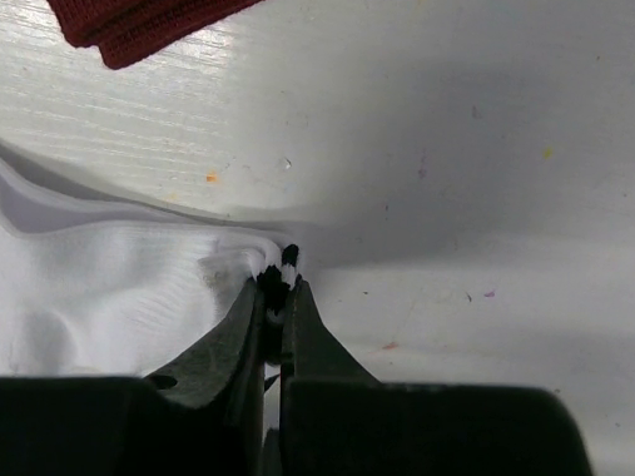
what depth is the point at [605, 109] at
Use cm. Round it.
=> About 12 cm
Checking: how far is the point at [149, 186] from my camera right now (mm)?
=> About 138 mm
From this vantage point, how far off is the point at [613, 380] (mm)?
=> About 194 mm
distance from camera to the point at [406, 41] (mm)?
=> About 110 mm
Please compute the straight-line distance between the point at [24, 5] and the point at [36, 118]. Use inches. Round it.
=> About 1 in
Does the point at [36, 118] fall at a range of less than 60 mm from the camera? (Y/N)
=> N
